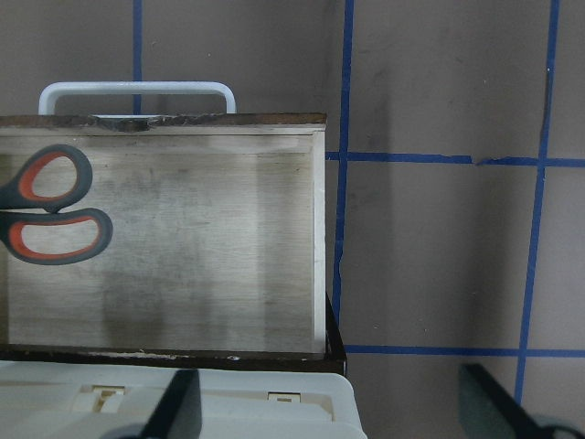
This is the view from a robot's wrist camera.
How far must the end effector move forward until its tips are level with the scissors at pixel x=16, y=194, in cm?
Around 14.1 cm forward.
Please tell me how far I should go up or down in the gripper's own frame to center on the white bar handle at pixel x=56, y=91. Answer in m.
Move the gripper 0.151 m up.
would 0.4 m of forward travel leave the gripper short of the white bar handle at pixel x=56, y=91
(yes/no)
No
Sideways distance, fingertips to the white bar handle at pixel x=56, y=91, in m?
It's 0.220 m to the left.
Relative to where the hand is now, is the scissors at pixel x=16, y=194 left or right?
Confirmed: left.
